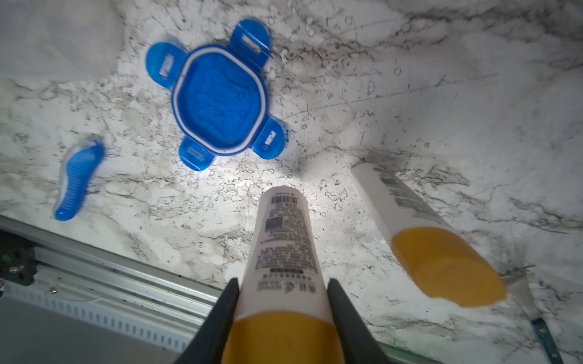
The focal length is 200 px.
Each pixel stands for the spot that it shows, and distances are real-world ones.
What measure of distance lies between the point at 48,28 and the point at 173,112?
0.129 metres

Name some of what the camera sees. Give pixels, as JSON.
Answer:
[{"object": "white bottle", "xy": [284, 226]}]

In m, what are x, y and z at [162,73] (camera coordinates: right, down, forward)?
(-0.102, -0.081, 0.172)

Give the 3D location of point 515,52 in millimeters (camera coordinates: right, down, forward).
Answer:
(177, -88, 155)

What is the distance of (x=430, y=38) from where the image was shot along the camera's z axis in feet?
0.515

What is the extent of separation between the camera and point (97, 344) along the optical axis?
313 millimetres

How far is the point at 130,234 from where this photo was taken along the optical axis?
243mm

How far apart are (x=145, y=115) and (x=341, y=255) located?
9.45 inches

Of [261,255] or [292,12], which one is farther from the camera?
[292,12]

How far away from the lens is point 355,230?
0.214m

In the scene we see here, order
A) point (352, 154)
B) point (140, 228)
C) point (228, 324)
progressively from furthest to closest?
point (140, 228)
point (352, 154)
point (228, 324)

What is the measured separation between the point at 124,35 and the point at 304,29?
155 mm

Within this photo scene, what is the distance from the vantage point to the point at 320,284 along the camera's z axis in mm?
99

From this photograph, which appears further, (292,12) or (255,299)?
(292,12)

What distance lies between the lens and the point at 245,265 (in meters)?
0.241

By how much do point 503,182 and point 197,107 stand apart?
28.6 centimetres

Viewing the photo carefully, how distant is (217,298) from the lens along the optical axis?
261 millimetres

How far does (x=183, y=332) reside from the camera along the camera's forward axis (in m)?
0.287
